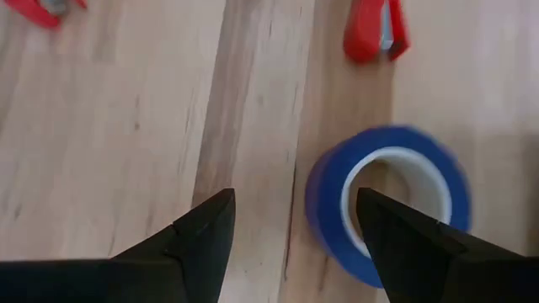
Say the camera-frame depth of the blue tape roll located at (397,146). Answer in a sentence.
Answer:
The scene depth at the blue tape roll located at (397,146) is 11 cm.
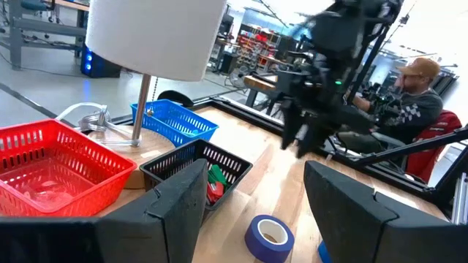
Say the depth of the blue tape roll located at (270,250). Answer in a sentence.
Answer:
The scene depth at the blue tape roll located at (270,250) is 30 cm.
